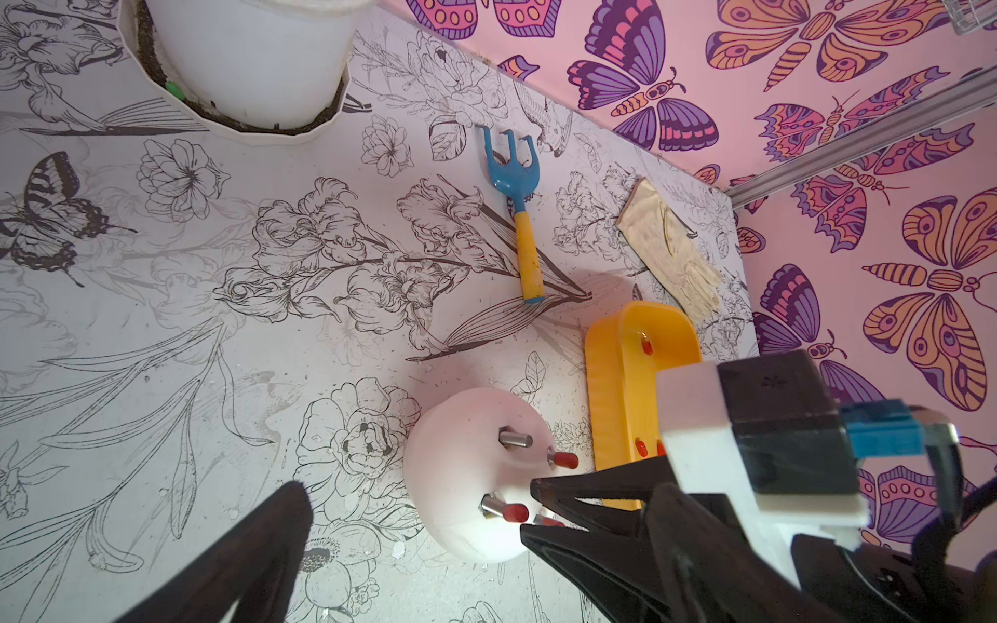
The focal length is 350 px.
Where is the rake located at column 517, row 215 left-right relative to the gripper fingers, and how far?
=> Right: 0.043 meters.
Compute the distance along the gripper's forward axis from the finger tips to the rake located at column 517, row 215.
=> 0.358 meters.
